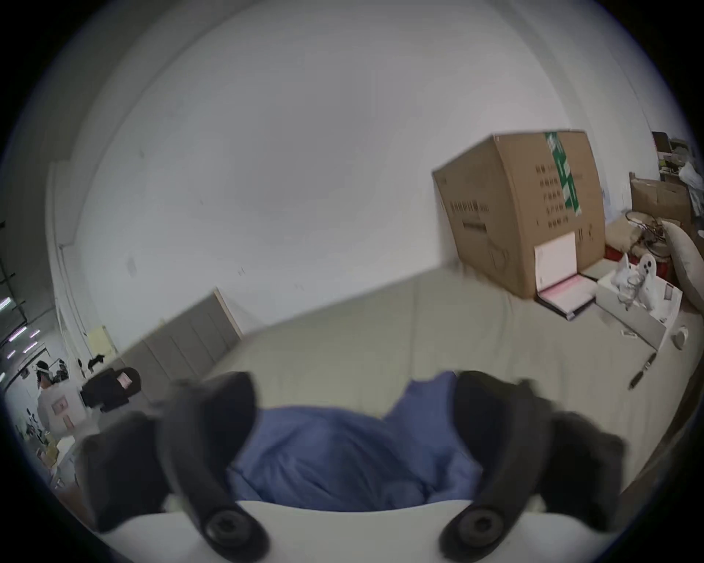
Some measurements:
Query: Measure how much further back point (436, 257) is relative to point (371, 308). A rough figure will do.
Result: 16 cm
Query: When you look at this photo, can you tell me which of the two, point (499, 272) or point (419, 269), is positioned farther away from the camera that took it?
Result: Point (419, 269)
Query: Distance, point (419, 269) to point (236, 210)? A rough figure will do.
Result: 115 cm
